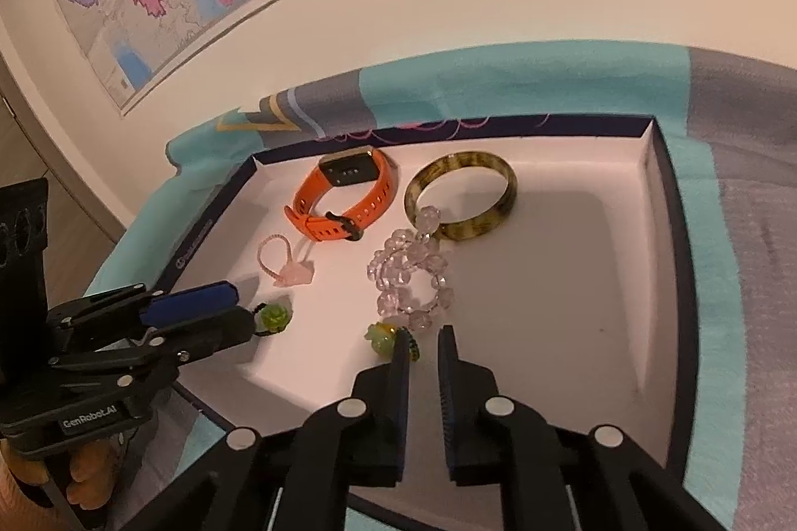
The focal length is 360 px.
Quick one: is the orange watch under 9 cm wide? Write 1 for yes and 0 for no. 1
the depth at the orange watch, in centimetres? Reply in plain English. 21.9 cm from the camera.
